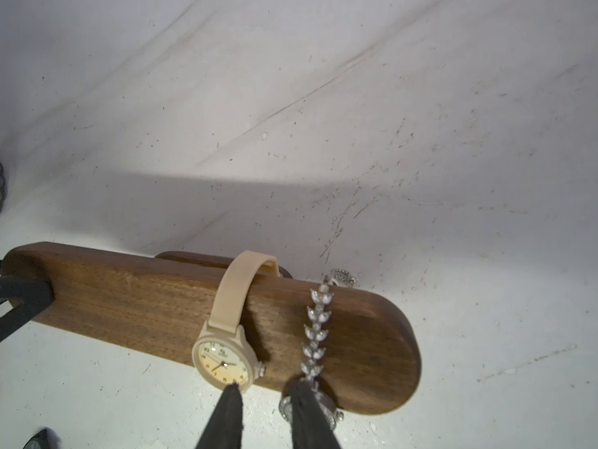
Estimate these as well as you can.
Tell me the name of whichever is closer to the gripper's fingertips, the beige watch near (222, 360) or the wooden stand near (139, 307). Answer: beige watch
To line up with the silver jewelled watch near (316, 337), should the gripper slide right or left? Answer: right
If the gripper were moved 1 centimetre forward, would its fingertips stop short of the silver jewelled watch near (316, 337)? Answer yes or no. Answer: Yes.
